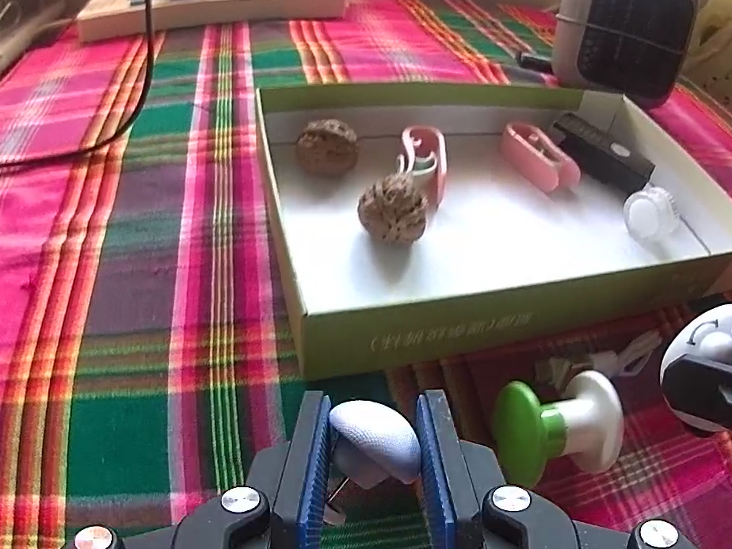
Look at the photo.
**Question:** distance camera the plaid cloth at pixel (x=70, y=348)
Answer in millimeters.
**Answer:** 157

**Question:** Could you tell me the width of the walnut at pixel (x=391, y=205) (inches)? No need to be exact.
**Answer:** 1

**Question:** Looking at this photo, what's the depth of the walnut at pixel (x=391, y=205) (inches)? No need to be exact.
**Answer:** 7

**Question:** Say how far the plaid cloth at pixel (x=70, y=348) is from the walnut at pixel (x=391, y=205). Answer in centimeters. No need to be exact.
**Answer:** 14

